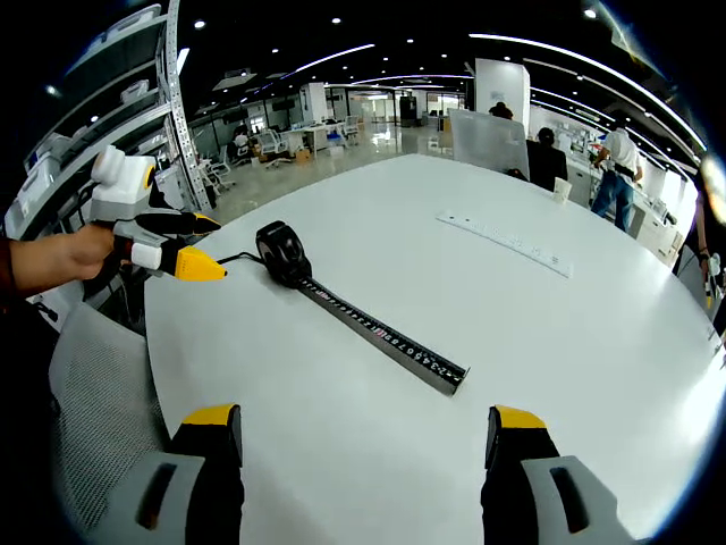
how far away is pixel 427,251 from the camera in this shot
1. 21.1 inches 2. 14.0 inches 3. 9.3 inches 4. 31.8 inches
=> 2
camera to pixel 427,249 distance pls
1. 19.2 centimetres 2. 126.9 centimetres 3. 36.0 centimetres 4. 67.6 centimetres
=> 3
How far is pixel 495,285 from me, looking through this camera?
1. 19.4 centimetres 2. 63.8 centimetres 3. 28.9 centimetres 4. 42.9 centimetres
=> 3
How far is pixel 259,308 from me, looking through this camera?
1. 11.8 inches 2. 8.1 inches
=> 1
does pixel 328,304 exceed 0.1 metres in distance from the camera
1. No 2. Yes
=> 2
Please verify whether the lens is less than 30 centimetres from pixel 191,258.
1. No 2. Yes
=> 2
